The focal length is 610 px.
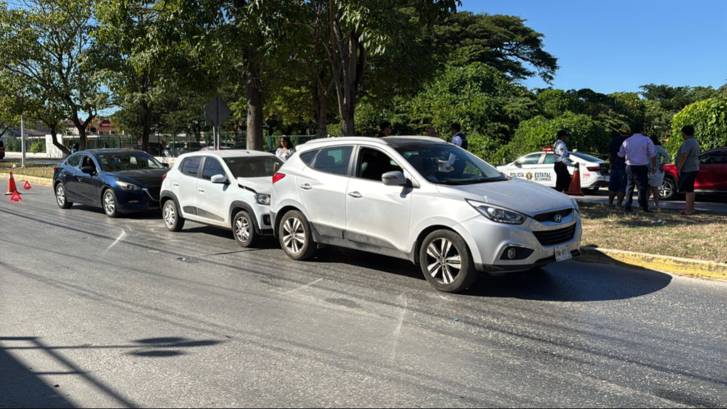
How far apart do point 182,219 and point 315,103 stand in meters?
8.48

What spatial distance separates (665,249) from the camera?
829cm

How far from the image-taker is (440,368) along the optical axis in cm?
456

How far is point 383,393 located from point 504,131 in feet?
88.6

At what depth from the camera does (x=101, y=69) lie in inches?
1126

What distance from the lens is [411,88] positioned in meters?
16.7

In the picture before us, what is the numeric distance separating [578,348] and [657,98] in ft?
204

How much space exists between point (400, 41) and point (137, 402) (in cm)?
887

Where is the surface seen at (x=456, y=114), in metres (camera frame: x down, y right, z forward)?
(-4.37, 4.51, 29.66)

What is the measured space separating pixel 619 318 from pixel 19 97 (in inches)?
1268

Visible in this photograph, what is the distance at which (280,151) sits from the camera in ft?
45.3

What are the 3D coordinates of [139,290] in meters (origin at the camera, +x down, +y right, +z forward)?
(0.99, -2.57, 6.99)

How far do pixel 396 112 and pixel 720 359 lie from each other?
29.8 m

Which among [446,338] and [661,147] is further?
[661,147]

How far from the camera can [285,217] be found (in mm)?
8688

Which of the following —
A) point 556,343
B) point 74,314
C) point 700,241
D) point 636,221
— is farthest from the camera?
point 636,221

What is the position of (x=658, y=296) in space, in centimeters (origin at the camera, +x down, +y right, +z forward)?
(100, 320, 664)

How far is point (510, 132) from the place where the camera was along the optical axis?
97.6 ft

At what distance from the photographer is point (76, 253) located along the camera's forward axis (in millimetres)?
9305

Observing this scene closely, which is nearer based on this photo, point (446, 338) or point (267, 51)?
point (446, 338)

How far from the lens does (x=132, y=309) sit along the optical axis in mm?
6223

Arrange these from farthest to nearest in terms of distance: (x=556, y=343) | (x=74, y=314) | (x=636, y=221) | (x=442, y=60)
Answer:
1. (x=442, y=60)
2. (x=636, y=221)
3. (x=74, y=314)
4. (x=556, y=343)

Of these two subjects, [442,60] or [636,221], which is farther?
[442,60]
